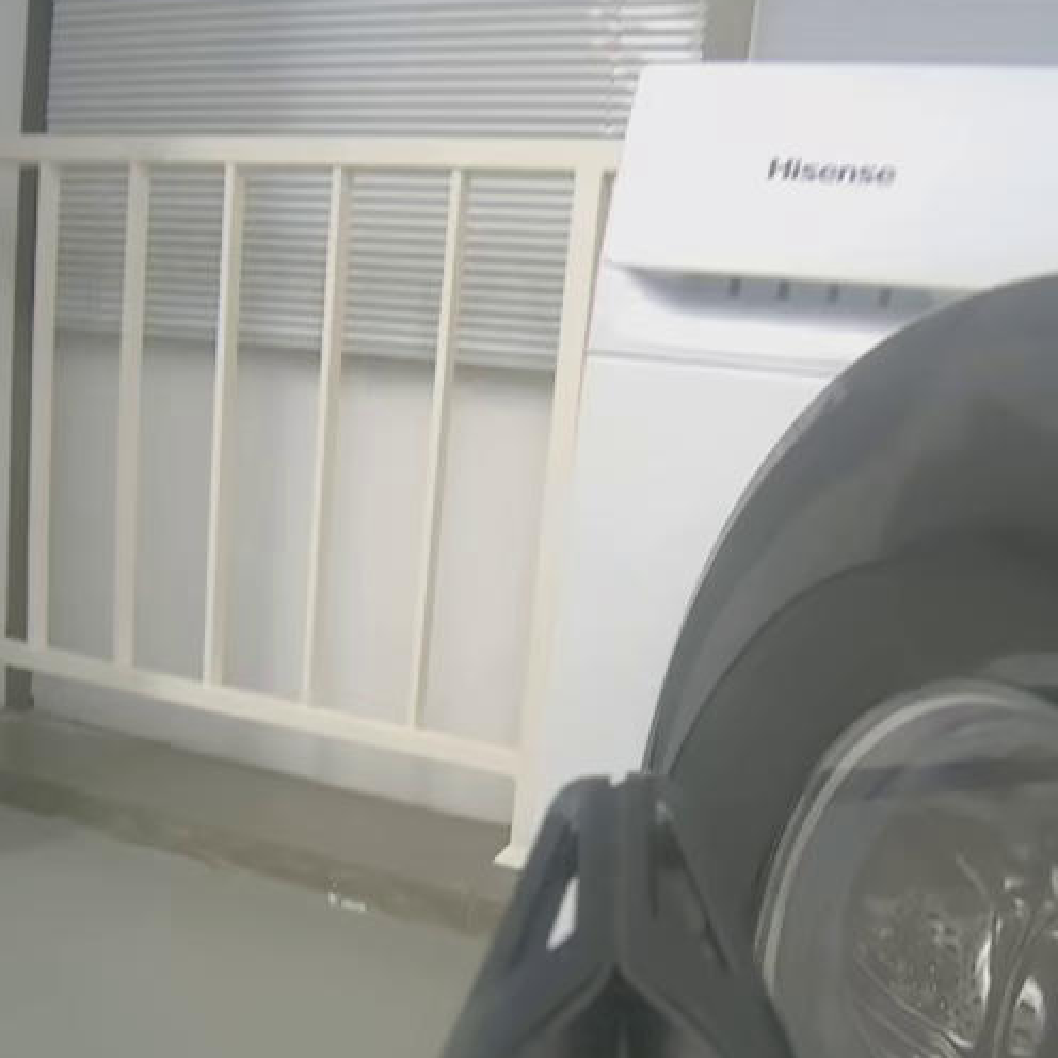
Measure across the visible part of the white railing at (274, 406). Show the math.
True span ≈ 77.7 cm
Edge pixels: (272, 726), (277, 137)
Span in pixels = √((277 - 272)² + (726 - 137)²) = 589 px
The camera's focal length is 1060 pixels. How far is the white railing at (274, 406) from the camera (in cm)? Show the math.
Depth = focal length × true span / span in pixels = 1060 × 77.7 / 589 = 139.8 cm
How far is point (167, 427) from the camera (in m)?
1.483
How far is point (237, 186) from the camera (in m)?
1.350
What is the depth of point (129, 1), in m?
1.401
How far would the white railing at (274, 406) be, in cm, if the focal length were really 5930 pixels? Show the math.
Depth = focal length × true span / span in pixels = 5930 × 77.7 / 589 = 782.3 cm
